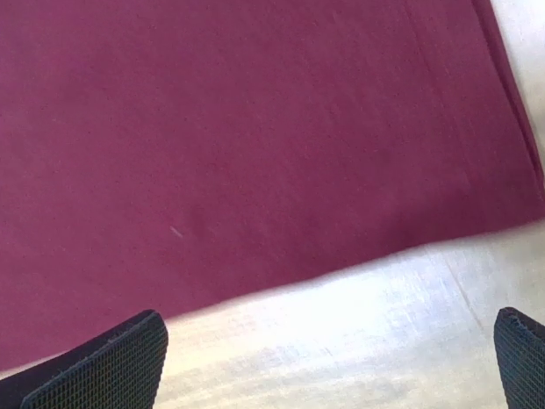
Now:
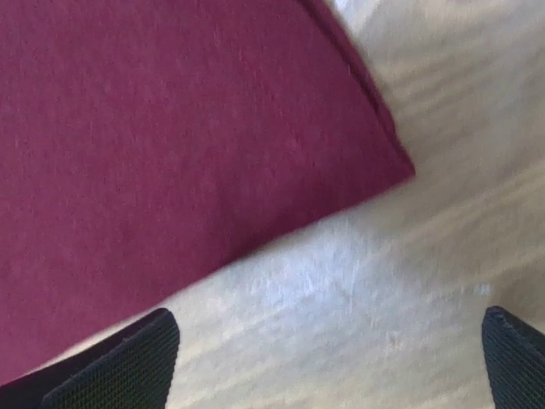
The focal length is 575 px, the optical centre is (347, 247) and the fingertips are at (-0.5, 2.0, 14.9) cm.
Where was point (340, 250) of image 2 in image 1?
[473, 264]
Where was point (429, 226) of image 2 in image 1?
out of view
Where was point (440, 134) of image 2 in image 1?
out of view
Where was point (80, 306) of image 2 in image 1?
[254, 269]
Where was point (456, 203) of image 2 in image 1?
out of view
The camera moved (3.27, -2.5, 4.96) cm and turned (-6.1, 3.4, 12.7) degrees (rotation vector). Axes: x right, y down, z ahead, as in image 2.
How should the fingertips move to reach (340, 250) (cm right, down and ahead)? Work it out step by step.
Match in image 1: (473, 264)
Lens distortion: small
Corrected for the turn = (473, 264) rotated by (6.1, -3.4, -12.7) degrees = (432, 179)
Parallax in x = 432 - 340 = 92 px
Pixels from centre = 432 - 347 = 85 px
Depth = (focal length × move right - pixels from centre × move ahead) / parallax = (575 × 3.27 - 85 × 4.96) / 92 = (1880.25 - 421.6) / 92 = 1458.65 / 92 = 15.9 cm
Right of the camera = (x - centre x) × depth / focal length = (340 - 347) × 15.9 / 575 = -0.2 cm
Down from the camera = (y - centre y) × depth / focal length = (250 - 247) × 15.9 / 575 = 0.1 cm
Offset = (right, down, depth) - fingertips = (-0.2, 0.1, 15.9) - (-0.5, 2.0, 14.9) = (0.3, -1.9, 1.0) cm
Would closing now pinch that exact spot? no
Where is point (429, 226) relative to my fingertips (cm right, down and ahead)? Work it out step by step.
Match in image 1: out of view, so can't triangulate
Depth ≈ 14.7 cm
Right of the camera = (x - centre x) × depth / focal length = (429 - 347) × 14.7 / 575 = 2.1 cm
Down from the camera = (y - centre y) × depth / focal length = (226 - 247) × 14.7 / 575 = -0.5 cm
Offset = (right, down, depth) - fingertips = (2.1, -0.5, 14.7) - (-0.5, 2.0, 14.9) = (2.6, -2.5, -0.2) cm
Would closing now pinch that exact spot? no
